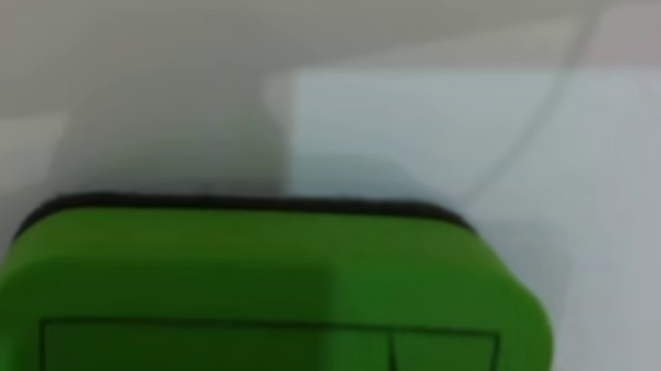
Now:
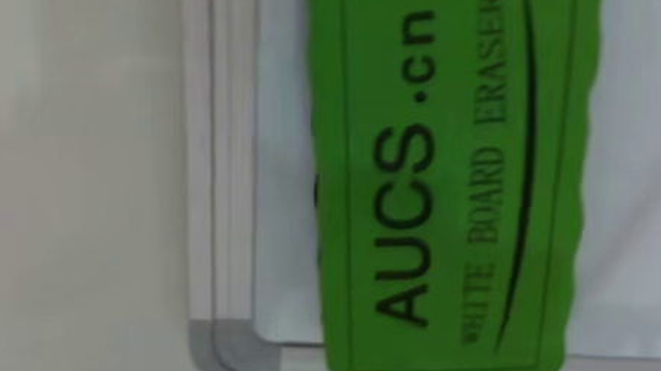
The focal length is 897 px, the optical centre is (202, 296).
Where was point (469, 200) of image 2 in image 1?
out of view
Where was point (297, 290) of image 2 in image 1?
out of view
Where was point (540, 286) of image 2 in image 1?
out of view
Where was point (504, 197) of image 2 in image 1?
out of view
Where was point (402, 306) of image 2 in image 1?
out of view
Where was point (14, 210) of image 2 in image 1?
out of view
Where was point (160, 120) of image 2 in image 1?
out of view
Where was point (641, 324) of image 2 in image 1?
out of view
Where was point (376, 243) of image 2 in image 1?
out of view
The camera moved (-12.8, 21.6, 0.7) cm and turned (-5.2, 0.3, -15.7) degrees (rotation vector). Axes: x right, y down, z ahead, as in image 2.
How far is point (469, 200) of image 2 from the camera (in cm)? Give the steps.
In image 1: out of view, so can't triangulate
Estimated depth ~ 20.0 cm
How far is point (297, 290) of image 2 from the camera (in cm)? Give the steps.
In image 1: out of view, so can't triangulate
Estimated depth ~ 24.1 cm
